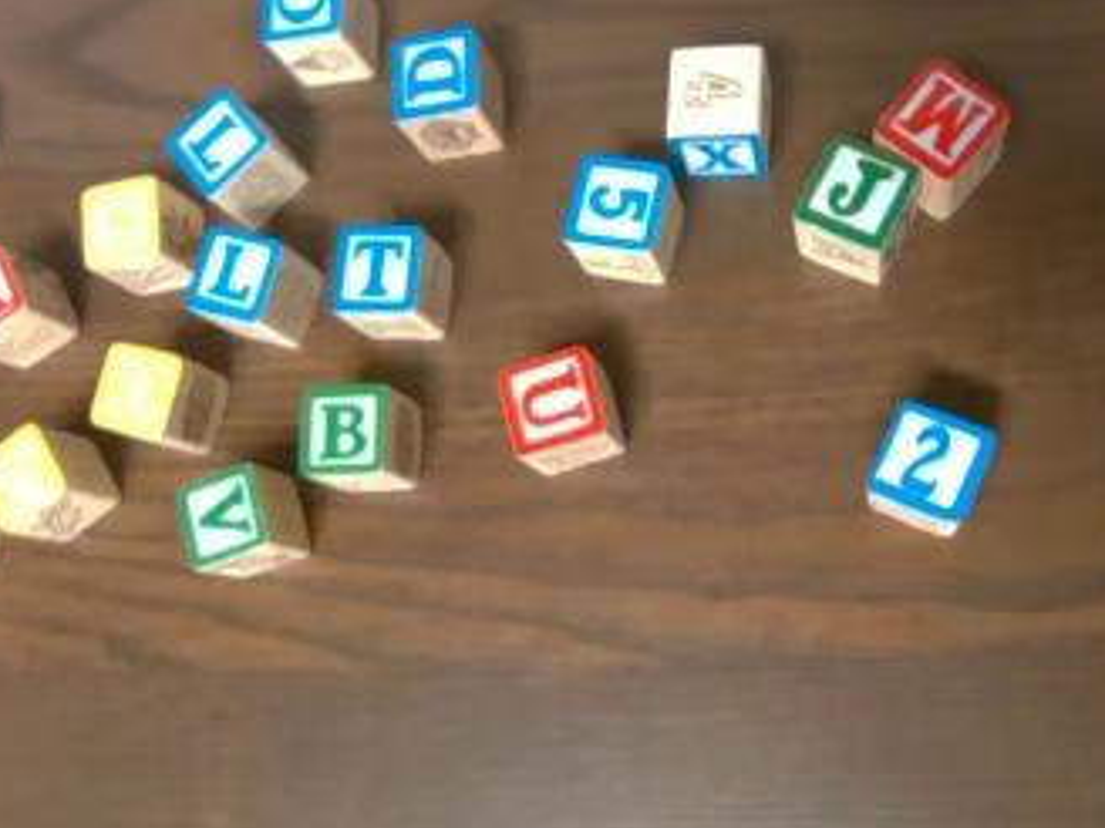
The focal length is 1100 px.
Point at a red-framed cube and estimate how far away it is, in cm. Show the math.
Pixel: (560, 402)
Opposite edges: (541, 357), (577, 465)
Span in the image = √((577 - 541)² + (465 - 357)²) = 114 px
Actual span ≈ 3.6 cm
Depth = focal length × actual span / span in the image = 1100 × 3.6 / 114 = 34.7 cm
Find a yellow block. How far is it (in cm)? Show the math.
Pixel: (139, 382)
Opposite edges: (125, 435), (150, 348)
Span in the image = √((150 - 125)² + (435 - 348)²) = 91 px
Actual span ≈ 3.1 cm
Depth = focal length × actual span / span in the image = 1100 × 3.1 / 91 = 37.5 cm
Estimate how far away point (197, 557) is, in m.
0.365
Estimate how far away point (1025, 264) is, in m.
0.351
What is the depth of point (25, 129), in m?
0.435
